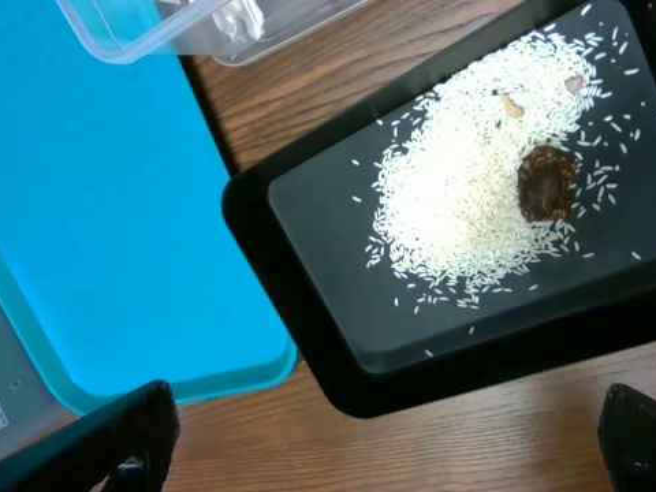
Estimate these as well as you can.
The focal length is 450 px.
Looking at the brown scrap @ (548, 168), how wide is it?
3.0 cm
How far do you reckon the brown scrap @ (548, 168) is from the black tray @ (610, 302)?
9.7 cm
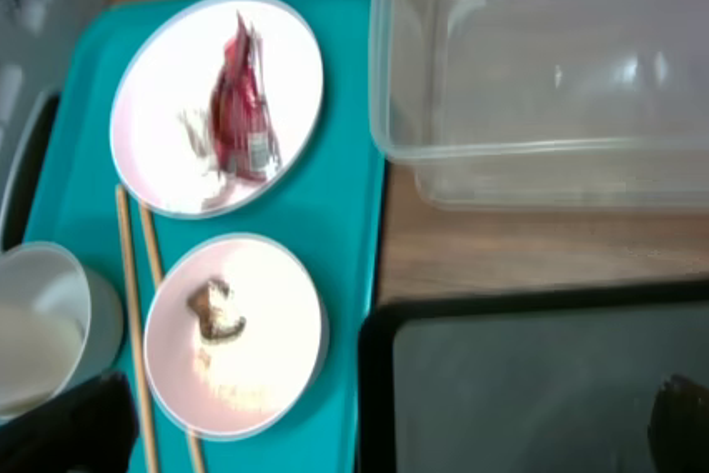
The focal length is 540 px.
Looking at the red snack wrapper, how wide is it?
4.0 cm
